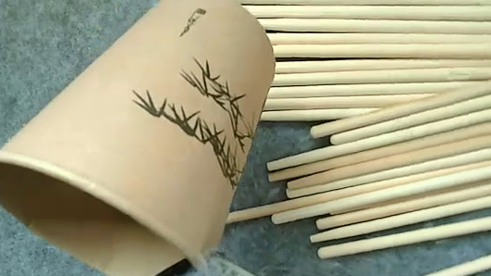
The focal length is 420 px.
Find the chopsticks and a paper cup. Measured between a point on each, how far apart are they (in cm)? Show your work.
Chopsticks: pixel (384, 144), depth ≈ 19.1 cm
Paper cup: pixel (135, 127), depth ≈ 10.6 cm
Offset across the image ≈ 9.7 cm
Depth offset = 19.1 - 10.6 = 8.5 cm
Straight-line distance = √(offset across the image² + depth offset²) = √(9.7² + 8.5²) = 12.9 cm
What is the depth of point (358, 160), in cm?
19.6
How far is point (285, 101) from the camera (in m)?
0.201
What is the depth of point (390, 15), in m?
0.182
